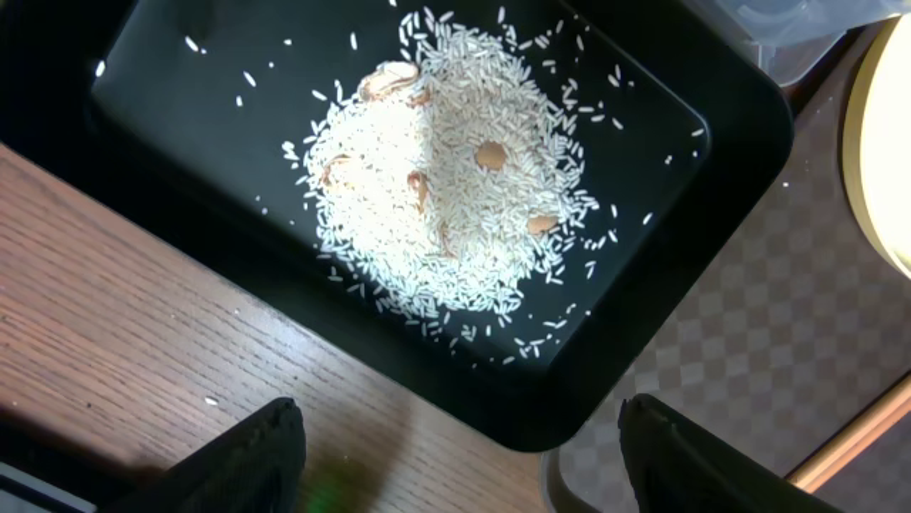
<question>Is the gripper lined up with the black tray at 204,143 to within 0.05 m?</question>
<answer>No</answer>
